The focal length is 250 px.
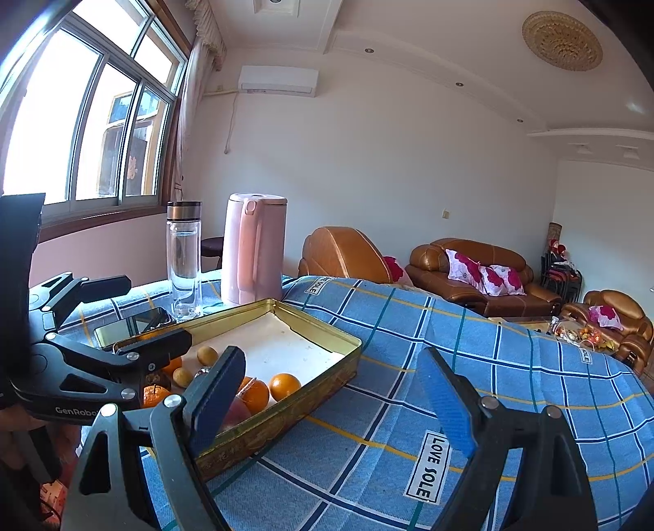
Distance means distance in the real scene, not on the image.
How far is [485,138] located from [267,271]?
3.499 metres

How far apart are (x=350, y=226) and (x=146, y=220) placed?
193.5 centimetres

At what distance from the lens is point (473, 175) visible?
102.24 inches

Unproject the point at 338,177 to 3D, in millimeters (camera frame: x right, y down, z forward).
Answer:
(82, -1053, 2410)

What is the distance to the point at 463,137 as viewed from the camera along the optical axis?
7.966 feet

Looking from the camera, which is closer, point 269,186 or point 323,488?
point 323,488

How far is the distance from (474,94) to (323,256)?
115.92 inches

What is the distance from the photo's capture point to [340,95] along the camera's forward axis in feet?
6.904

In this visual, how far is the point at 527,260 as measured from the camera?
10.023 ft

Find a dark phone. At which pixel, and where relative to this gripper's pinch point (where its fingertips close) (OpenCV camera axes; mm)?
(135, 323), offset (-341, 37, 208)

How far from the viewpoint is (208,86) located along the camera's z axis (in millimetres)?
1793

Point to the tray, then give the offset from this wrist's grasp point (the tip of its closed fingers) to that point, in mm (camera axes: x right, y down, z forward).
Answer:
[327, 339], offset (-5, 51, 241)

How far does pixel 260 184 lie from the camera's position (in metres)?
2.309

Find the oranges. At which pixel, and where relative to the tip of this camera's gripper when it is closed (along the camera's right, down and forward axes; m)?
(284, 386), offset (-0.050, 0.076, 0.120)

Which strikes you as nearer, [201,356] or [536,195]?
[201,356]

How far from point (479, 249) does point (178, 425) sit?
319.1 cm

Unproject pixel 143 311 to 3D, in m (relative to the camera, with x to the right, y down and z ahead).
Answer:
(-0.358, 0.057, 0.382)

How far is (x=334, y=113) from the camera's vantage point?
217.2 cm

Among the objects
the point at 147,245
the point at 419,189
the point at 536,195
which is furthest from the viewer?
the point at 536,195

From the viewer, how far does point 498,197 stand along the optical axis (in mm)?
2725

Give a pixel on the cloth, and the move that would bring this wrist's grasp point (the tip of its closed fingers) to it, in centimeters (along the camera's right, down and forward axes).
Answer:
(510, 368), offset (30.8, 11.3, 20.0)
